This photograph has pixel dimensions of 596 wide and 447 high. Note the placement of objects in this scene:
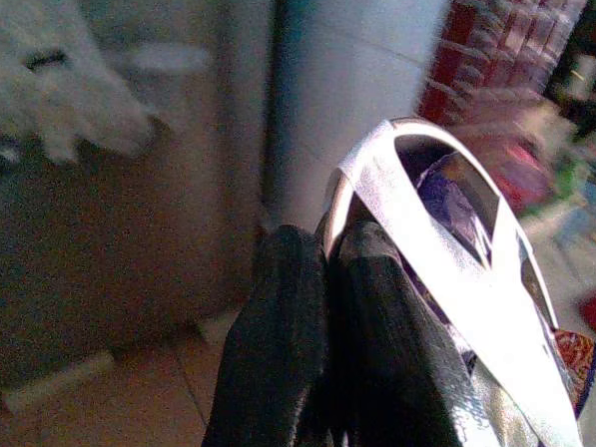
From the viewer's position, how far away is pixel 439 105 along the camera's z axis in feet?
1.580

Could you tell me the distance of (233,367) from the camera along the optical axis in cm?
6.0

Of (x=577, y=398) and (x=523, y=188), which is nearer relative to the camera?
(x=577, y=398)

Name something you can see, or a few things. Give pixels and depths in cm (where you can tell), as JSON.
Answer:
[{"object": "grey panel", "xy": [128, 238]}, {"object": "silver snack packet", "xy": [457, 279], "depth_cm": 11.9}]

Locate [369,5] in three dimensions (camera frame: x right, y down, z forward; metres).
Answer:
(0.100, -0.304, 0.559)

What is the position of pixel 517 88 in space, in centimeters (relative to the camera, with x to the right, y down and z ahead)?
(27.2, -16.8, 49.8)

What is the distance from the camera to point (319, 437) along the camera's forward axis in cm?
6.1

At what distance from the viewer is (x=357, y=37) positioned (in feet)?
1.951

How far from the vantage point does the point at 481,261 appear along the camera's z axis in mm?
138

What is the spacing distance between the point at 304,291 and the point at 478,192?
121mm

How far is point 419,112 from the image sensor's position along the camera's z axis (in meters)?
0.507

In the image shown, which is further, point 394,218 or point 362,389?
point 394,218

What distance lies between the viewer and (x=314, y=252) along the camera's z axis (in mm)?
79

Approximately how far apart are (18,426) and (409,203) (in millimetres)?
977

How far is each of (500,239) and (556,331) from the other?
0.052 meters

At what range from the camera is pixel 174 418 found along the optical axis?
2.722 feet

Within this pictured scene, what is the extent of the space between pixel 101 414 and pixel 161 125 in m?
0.611

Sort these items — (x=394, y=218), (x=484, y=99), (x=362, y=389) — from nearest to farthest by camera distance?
(x=362, y=389) < (x=394, y=218) < (x=484, y=99)
